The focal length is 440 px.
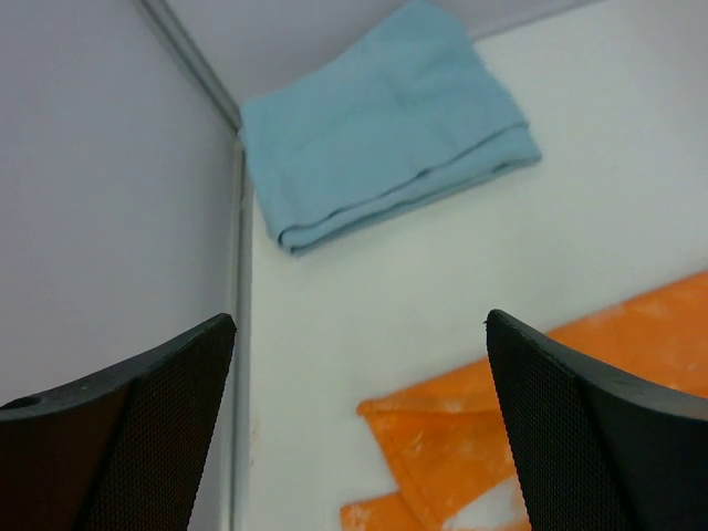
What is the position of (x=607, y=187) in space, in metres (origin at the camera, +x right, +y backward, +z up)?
(0.264, -0.459, 0.085)

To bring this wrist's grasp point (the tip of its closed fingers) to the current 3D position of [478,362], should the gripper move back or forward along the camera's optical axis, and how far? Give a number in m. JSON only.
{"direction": "forward", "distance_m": 0.260}

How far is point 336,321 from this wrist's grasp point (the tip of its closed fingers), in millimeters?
330

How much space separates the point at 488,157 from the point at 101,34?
44.3 cm

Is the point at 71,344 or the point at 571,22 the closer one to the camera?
the point at 71,344

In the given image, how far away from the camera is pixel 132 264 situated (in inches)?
17.00

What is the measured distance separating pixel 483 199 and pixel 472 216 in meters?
0.025

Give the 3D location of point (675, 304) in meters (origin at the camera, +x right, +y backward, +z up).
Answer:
(0.280, -0.381, -0.034)

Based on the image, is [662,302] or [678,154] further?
[678,154]

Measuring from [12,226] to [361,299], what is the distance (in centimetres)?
31.2

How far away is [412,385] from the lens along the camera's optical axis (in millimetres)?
420

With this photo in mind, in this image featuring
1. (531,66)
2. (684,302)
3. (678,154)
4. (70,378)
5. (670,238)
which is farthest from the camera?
(531,66)

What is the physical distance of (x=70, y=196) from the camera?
0.374 meters

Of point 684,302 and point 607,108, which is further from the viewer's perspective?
point 607,108

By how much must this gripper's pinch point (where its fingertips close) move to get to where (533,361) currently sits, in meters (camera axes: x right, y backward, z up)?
(0.044, 0.043, -0.005)

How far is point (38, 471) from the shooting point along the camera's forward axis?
6.0 centimetres

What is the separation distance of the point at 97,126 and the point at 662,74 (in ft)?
2.066

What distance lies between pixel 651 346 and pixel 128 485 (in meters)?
0.413

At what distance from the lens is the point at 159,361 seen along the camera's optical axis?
0.099m

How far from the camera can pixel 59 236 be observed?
353 millimetres

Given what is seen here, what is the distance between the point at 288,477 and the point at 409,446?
0.122 metres

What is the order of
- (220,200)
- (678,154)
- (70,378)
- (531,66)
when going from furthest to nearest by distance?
(220,200) > (531,66) > (678,154) > (70,378)

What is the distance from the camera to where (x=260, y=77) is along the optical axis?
67.3 centimetres

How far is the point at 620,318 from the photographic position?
1.281ft

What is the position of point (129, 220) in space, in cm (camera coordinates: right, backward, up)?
(-23.7, -44.3, 4.8)

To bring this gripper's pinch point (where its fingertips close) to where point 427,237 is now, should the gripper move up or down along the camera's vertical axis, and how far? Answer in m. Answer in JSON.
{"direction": "up", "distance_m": 0.052}

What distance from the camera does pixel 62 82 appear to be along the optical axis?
0.394 m
